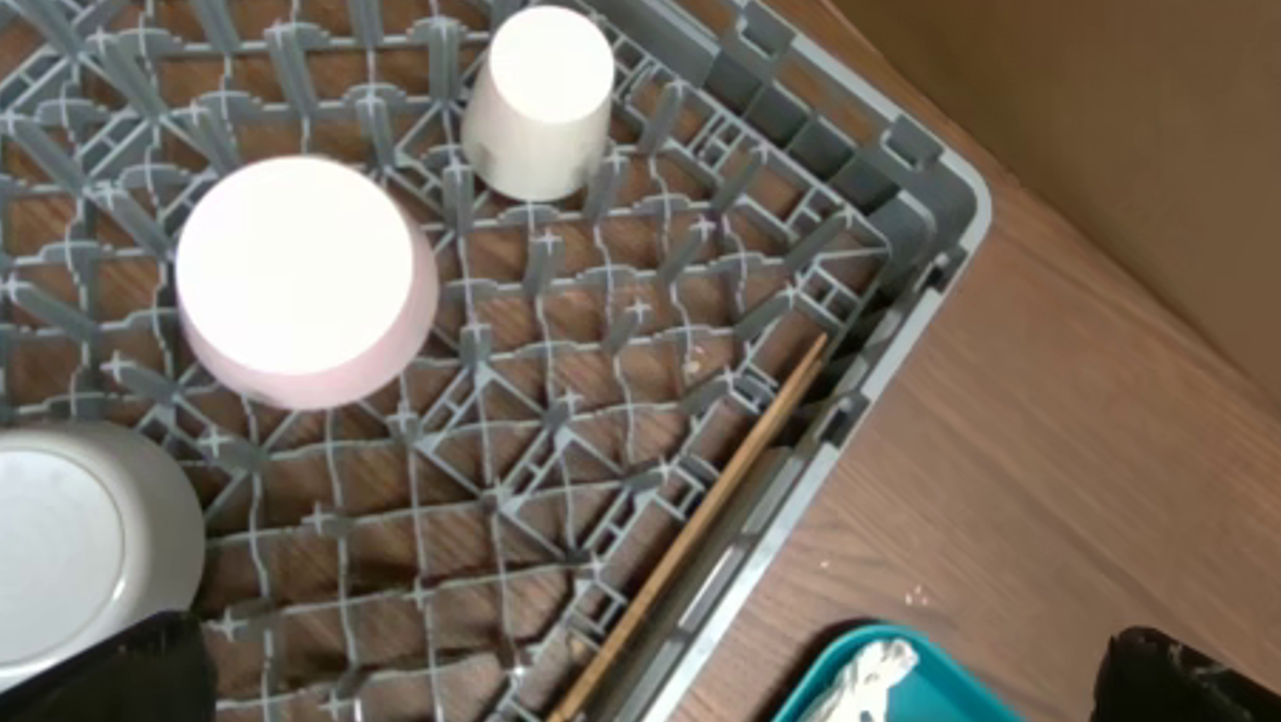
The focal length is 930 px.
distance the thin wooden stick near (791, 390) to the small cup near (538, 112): 20 cm
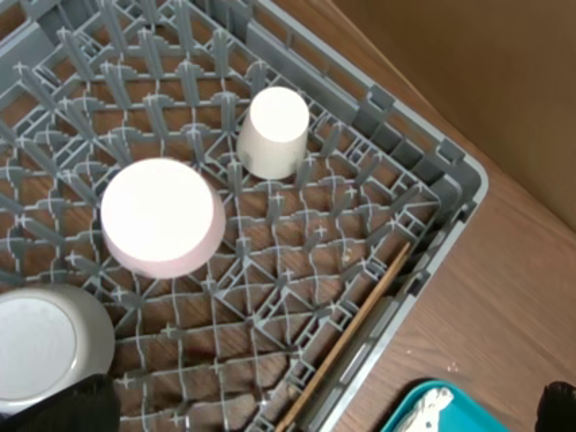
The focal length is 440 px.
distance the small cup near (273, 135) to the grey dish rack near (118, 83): 20 cm
